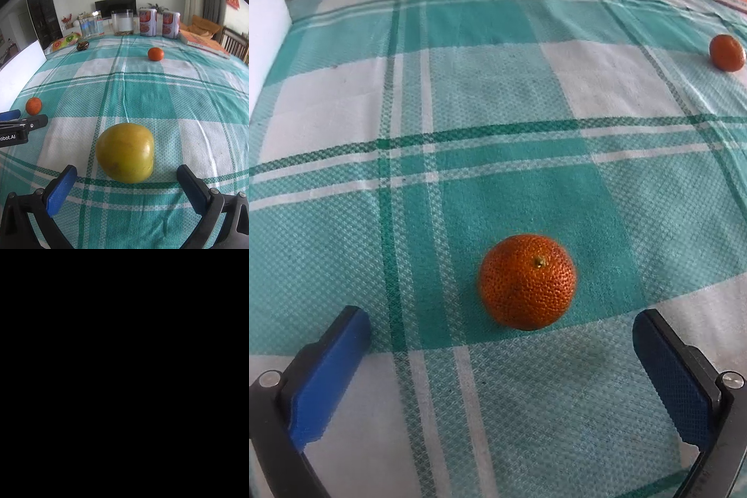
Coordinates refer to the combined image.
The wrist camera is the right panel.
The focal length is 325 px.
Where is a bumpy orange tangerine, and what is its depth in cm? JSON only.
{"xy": [527, 281], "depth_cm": 9.6}
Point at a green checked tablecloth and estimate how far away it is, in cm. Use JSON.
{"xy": [505, 107], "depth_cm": 16.4}
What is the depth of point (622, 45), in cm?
20.2
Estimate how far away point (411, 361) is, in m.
0.107
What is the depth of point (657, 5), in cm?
25.2
